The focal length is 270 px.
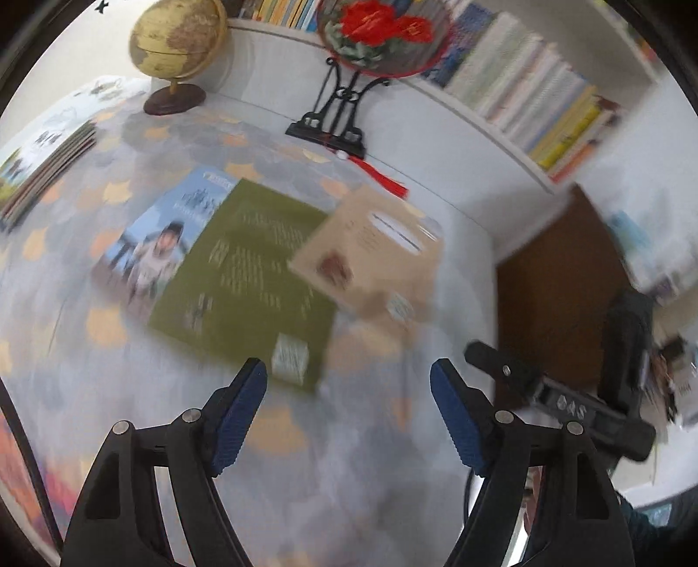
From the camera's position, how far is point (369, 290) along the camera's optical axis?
11.65 inches

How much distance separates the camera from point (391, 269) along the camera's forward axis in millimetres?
329

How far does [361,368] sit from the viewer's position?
250 mm

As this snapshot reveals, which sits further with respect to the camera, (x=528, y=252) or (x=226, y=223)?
(x=528, y=252)

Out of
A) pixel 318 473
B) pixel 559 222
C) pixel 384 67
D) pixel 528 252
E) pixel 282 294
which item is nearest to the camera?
pixel 318 473

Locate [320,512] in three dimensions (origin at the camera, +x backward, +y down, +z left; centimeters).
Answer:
(-16.8, 19.0, 2.1)

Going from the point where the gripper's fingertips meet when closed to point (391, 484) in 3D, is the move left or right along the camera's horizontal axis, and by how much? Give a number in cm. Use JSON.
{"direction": "right", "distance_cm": 4.4}

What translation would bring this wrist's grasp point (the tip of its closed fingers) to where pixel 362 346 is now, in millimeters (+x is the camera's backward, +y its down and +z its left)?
(-130, 22, -17)

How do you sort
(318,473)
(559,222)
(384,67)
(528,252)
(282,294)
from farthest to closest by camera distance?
(528,252) > (559,222) > (384,67) > (282,294) > (318,473)

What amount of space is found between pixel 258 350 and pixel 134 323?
4.76 inches

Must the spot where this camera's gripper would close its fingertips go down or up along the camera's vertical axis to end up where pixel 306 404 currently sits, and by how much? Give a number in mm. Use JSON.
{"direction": "down", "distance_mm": 64}

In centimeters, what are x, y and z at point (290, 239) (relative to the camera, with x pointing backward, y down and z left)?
(-28.0, -5.4, 6.0)

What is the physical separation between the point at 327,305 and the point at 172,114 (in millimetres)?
456

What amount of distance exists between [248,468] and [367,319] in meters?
0.185

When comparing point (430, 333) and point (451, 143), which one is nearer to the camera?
point (430, 333)

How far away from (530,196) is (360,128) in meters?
0.348

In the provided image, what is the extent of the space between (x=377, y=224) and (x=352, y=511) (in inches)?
13.47

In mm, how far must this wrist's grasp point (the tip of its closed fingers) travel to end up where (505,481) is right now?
96

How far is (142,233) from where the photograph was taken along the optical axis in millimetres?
217

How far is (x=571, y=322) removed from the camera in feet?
0.907

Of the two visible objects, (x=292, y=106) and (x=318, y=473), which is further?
(x=292, y=106)

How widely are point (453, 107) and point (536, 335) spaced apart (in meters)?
0.392

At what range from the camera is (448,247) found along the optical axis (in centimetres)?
41.1

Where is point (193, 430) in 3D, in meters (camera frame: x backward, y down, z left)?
(-0.061, 0.042, 0.045)

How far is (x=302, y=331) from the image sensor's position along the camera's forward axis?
9.42 inches

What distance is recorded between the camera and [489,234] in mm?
501

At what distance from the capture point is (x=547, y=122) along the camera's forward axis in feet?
1.024
